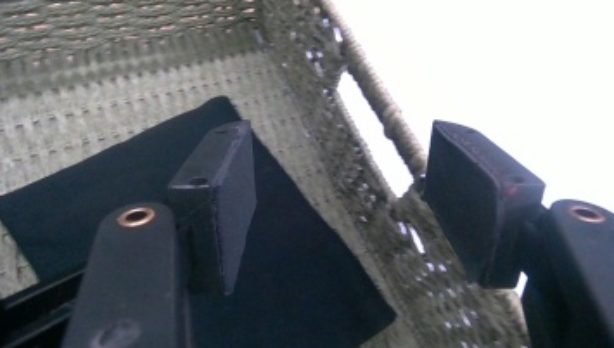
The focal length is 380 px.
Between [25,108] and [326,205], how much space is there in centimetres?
23.0

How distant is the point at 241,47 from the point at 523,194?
0.987ft

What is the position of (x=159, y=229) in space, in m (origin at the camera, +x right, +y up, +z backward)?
(-0.028, -0.010, -0.072)

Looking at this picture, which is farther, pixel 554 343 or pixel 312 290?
pixel 312 290

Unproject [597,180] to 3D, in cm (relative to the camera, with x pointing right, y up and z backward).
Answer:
(26.2, -0.6, -32.6)

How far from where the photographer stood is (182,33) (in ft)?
1.086

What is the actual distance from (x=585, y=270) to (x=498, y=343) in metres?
0.117

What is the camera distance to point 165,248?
0.067 metres

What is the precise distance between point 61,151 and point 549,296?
297 mm

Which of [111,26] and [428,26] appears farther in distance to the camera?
[428,26]

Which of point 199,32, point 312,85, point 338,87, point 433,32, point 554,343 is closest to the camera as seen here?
point 554,343

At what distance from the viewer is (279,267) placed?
240 mm

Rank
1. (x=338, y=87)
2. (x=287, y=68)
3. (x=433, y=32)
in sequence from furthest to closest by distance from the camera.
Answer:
1. (x=433, y=32)
2. (x=287, y=68)
3. (x=338, y=87)

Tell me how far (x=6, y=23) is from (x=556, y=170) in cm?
45.0

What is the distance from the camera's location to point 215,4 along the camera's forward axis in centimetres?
31.9

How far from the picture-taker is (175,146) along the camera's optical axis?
0.814ft

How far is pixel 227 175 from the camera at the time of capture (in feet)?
0.286

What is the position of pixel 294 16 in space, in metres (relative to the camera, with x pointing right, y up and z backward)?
(-0.008, 0.107, -0.256)

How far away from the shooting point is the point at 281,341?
221 mm

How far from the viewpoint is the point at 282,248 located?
0.809ft

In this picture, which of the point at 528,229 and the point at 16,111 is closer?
the point at 528,229

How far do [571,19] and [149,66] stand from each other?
47.3 centimetres

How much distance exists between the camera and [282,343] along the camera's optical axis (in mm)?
221
